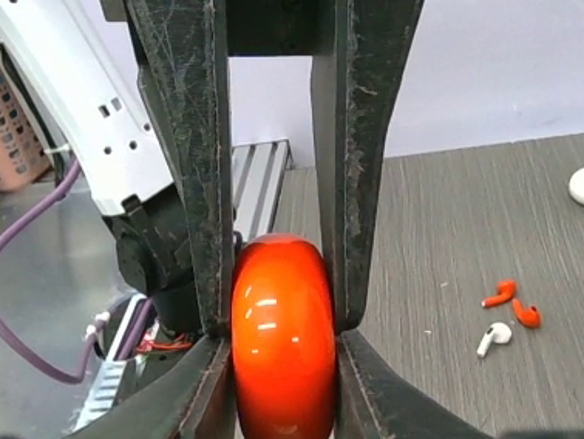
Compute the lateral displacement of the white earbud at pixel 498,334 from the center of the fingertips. Right: 15.8 cm.
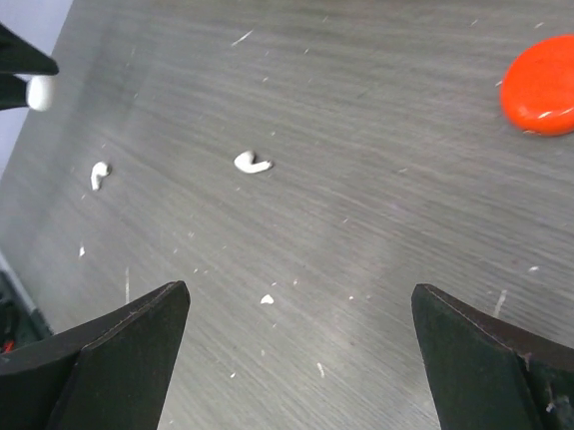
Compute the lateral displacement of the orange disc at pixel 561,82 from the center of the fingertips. Right: 12.6 cm.
